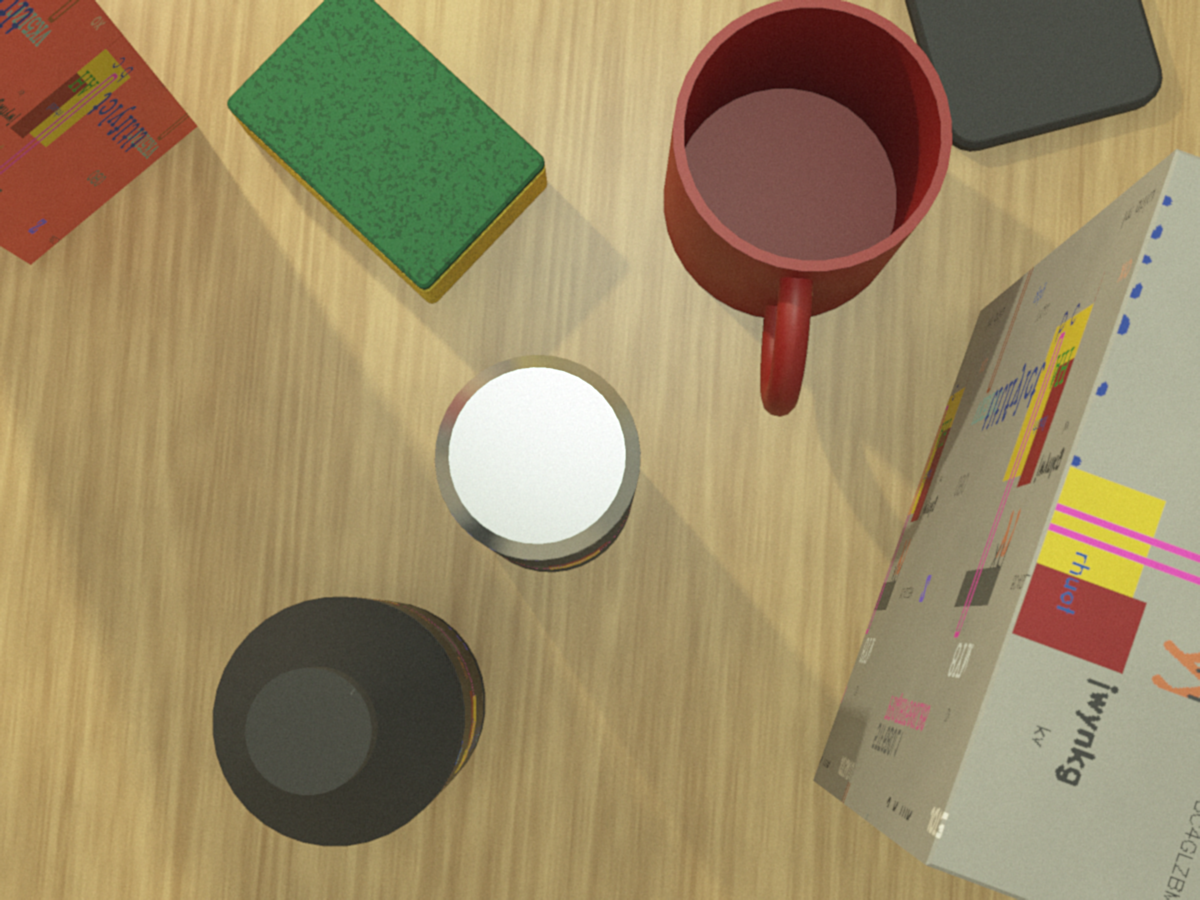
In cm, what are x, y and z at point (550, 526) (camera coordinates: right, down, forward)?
(-1.3, 1.9, 50.8)

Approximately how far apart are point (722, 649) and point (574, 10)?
0.704ft

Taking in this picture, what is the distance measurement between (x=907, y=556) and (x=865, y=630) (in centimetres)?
4.2

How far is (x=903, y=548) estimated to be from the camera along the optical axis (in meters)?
0.62

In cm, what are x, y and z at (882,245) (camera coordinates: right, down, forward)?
(7.9, -5.7, 55.8)

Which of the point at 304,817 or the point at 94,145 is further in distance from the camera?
the point at 94,145

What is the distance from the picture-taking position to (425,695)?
1.680 feet

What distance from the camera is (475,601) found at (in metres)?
0.64

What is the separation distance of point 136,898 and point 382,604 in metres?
0.17

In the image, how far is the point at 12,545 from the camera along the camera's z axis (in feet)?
2.10

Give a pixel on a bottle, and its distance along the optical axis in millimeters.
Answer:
(346, 717), 474 millimeters

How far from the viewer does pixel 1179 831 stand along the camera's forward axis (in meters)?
0.41

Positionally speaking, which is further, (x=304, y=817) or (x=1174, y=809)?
(x=304, y=817)

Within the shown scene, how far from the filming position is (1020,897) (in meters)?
0.41

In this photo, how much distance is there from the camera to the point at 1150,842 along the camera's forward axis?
41.2cm

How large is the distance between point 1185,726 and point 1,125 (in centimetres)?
34.5

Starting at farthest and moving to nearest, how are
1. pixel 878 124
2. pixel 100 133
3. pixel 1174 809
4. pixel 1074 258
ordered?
1. pixel 878 124
2. pixel 100 133
3. pixel 1074 258
4. pixel 1174 809

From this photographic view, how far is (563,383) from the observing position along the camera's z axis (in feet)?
1.68

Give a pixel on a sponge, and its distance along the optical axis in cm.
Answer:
(390, 142), 61.8 cm
